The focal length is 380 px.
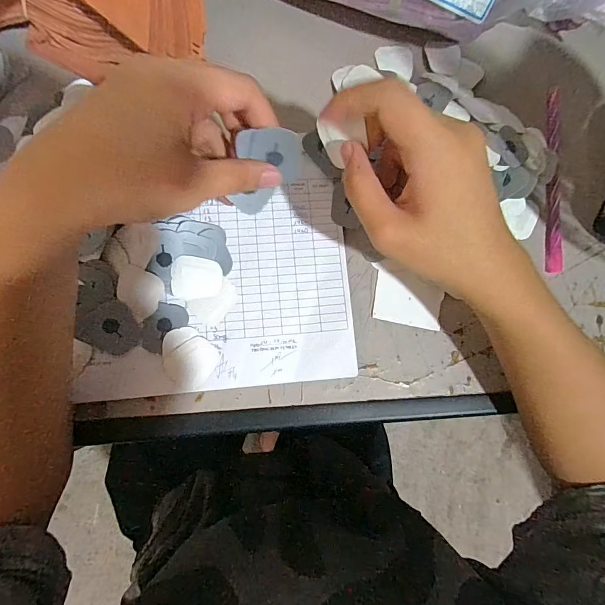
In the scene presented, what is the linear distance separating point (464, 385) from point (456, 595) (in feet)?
0.514

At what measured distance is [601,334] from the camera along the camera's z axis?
33.5cm

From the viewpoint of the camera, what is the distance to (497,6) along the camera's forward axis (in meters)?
0.278

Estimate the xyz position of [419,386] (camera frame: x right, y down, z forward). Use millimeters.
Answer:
(97, 70, 312)

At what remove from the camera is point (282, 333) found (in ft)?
0.985

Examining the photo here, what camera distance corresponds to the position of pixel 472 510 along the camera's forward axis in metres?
1.093

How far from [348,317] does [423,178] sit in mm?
131

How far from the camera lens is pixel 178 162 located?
193 millimetres

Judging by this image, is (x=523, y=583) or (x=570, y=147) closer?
(x=523, y=583)

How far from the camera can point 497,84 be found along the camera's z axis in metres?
0.345

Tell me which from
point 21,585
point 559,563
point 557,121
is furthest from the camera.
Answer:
point 557,121

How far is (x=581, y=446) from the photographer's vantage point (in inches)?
10.47

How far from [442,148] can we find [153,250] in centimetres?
20.3

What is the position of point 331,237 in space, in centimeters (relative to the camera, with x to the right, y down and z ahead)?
(2.4, -5.4, 31.4)

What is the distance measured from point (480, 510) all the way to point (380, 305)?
108.2cm

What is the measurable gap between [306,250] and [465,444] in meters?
1.044

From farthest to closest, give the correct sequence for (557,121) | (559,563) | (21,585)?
(557,121) > (559,563) > (21,585)

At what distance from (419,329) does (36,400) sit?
0.275 meters

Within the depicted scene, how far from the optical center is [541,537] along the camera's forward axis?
288mm

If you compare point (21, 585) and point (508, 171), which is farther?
point (508, 171)

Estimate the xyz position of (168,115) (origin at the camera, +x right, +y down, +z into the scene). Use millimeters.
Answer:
(-64, -90, 180)

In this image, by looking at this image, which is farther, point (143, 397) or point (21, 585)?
point (143, 397)

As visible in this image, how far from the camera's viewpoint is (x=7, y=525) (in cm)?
22.3
